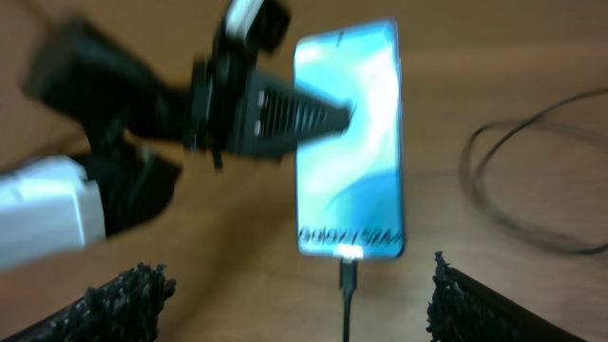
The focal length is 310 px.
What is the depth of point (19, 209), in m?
0.195
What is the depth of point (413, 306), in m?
0.381
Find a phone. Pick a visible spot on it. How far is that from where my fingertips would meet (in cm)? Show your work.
Where the fingertips would meet: pixel (300, 282), depth ≈ 9.5 cm
Phone: pixel (347, 65), depth ≈ 21.7 cm
Forward = object depth − fingertip depth = 21.7 − 9.5 = 12.2 cm
Right of the fingertips ≈ 3.3 cm
Down from the fingertips ≈ -10.9 cm
Straight-line distance = √(forward² + right² + down²) = √(12.2² + 3.3² + (-10.9)²) = 16.7 cm
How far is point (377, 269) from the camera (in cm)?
41.4
